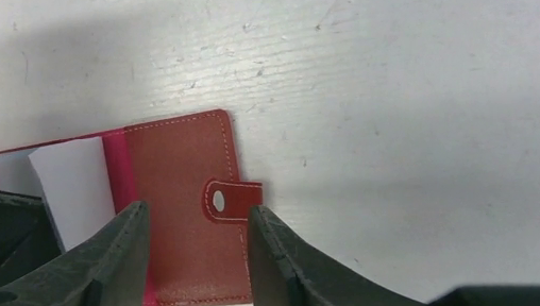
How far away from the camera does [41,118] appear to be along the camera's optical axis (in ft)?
0.851

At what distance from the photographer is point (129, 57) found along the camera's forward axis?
0.819 feet

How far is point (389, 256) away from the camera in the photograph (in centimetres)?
24.5

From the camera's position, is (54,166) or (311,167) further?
(311,167)

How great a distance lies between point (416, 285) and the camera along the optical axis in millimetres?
245

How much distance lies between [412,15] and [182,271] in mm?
180

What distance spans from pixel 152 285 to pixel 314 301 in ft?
0.691

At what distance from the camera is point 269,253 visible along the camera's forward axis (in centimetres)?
10.1

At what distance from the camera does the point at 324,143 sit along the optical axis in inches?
9.57

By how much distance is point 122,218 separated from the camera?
0.396 ft

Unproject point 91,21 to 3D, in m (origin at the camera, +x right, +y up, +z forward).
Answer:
(-0.101, 0.074, 0.250)

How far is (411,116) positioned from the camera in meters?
0.237

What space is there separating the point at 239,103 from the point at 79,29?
0.103 meters

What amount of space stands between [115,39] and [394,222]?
0.179 metres

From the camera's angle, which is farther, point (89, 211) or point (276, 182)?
point (276, 182)

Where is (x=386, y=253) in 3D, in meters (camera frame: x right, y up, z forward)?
(0.058, -0.051, 0.245)

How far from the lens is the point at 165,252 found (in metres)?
0.258

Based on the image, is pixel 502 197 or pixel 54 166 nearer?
pixel 54 166

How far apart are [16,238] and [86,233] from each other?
1.69 inches

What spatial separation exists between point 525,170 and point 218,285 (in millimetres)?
164

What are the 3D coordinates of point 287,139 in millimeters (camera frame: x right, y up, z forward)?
(8, 7, 245)
